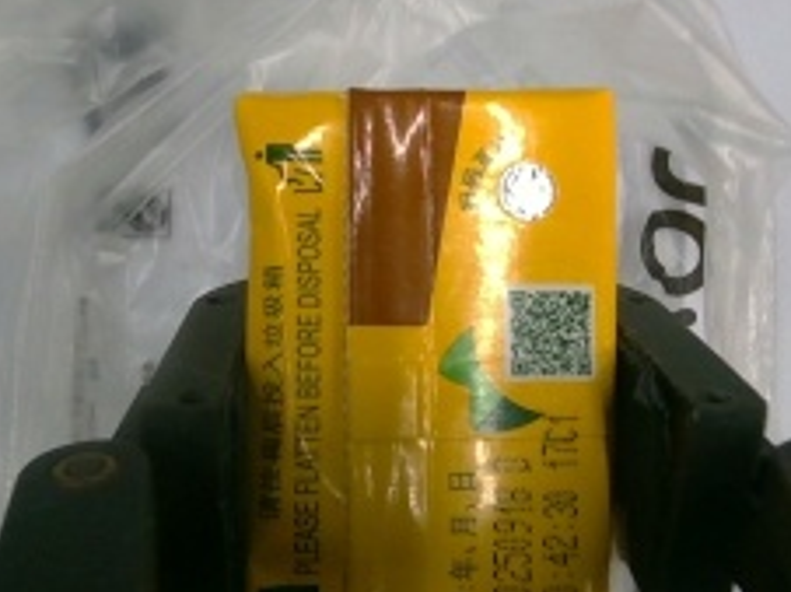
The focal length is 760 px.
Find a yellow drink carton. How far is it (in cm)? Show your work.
Position in the image: (425, 404)
Endpoints: (255, 396), (612, 394)
Apparent size = √((612 − 255)² + (396 − 394)²) = 357 px
Real size ≈ 3.6 cm
Distance from the camera = focal length × real size ÷ apparent size = 760 × 3.6 ÷ 357 = 7.7 cm
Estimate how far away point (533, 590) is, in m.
0.074
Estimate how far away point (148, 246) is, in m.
0.226
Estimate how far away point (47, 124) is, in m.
0.199
